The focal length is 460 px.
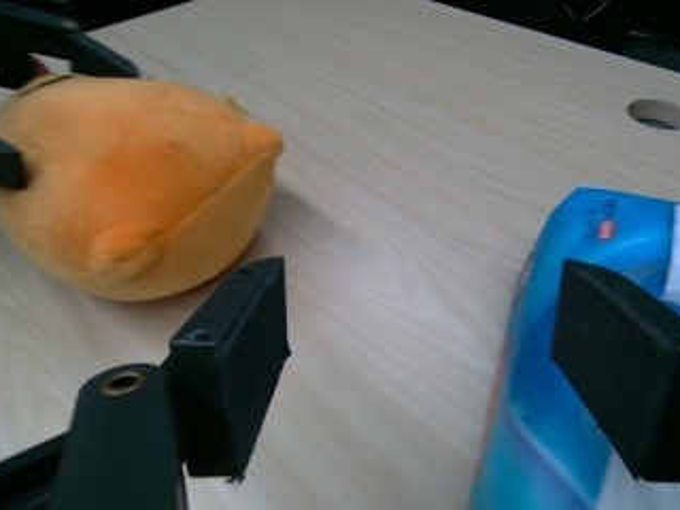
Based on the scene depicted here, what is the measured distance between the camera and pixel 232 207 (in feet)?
0.756

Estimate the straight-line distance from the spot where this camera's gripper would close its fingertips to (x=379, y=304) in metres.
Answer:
0.137

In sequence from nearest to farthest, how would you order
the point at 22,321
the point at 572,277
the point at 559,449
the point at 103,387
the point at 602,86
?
the point at 103,387, the point at 572,277, the point at 559,449, the point at 22,321, the point at 602,86

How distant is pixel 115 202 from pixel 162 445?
6.74 inches

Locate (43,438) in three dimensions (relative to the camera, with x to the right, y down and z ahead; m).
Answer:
(-0.131, 0.082, 0.214)

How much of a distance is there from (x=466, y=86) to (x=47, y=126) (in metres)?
0.326

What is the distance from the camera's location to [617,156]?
0.321 metres

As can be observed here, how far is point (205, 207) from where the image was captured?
0.712 ft

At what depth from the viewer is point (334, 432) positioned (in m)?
0.201

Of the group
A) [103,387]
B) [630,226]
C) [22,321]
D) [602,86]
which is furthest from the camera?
[602,86]

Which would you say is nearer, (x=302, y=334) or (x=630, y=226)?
(x=630, y=226)

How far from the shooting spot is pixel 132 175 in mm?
204

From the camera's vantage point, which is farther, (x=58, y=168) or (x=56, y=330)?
(x=56, y=330)

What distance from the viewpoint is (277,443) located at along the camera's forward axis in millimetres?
201

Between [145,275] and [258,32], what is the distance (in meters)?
0.406

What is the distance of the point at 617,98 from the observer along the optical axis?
376 millimetres

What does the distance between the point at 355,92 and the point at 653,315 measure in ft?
1.242

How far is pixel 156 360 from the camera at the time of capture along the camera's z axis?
0.237 m

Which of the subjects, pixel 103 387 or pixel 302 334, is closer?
pixel 103 387

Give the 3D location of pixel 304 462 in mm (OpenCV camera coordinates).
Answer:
(-14, 87, 194)

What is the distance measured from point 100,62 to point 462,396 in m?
0.249

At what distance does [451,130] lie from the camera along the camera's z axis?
0.359m

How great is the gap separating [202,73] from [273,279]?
432 millimetres

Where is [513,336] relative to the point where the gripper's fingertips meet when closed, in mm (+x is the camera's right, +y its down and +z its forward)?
(52, 26, 70)

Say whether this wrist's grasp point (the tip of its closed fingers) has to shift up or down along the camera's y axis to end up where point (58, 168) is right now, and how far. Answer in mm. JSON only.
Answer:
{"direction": "up", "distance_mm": 43}

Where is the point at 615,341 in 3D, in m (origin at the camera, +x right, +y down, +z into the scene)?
(0.048, 0.015, 0.076)

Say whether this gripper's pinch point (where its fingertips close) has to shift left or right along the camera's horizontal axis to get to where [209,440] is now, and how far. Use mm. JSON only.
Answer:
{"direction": "left", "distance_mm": 37}
